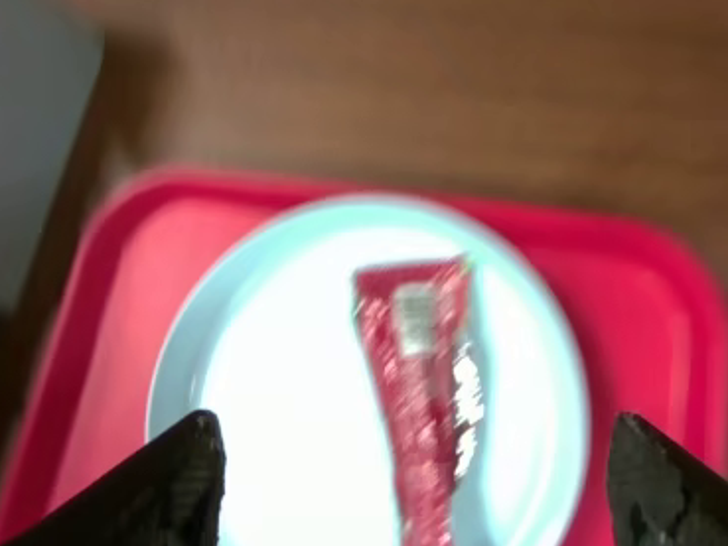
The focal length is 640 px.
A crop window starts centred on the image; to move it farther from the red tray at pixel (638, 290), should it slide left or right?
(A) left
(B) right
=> A
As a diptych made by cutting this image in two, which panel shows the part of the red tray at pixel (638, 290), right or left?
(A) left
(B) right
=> B
